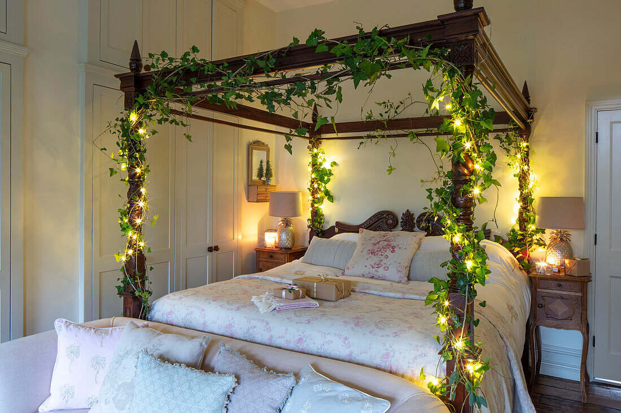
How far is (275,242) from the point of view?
5.11m

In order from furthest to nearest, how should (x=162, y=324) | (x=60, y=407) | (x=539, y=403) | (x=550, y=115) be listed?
(x=550, y=115) > (x=539, y=403) > (x=162, y=324) > (x=60, y=407)

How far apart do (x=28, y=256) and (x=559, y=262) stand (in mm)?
4138

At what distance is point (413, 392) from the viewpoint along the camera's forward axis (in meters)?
1.72

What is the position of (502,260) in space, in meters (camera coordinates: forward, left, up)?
(3.49, -1.55, -0.44)

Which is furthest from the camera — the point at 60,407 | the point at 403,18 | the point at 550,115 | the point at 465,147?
the point at 403,18

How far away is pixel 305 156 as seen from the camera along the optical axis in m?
5.23

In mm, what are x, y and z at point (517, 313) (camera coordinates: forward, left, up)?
(3014, -1441, -743)

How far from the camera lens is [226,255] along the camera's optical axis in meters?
4.75

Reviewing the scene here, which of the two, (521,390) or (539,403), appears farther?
(539,403)

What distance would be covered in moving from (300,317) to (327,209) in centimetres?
269

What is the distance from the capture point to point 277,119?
3.86 m

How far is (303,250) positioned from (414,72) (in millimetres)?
2290

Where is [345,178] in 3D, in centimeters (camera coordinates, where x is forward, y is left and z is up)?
(493, -40, 32)

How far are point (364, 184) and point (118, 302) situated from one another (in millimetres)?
2713

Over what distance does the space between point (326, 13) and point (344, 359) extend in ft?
13.9

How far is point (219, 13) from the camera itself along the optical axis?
4.62 metres

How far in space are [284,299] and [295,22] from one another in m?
3.91

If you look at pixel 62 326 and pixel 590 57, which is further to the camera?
pixel 590 57

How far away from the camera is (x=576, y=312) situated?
3469mm

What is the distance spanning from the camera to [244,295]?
2895 mm

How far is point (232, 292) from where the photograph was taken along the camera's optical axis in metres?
2.98

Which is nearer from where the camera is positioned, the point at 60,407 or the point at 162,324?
the point at 60,407
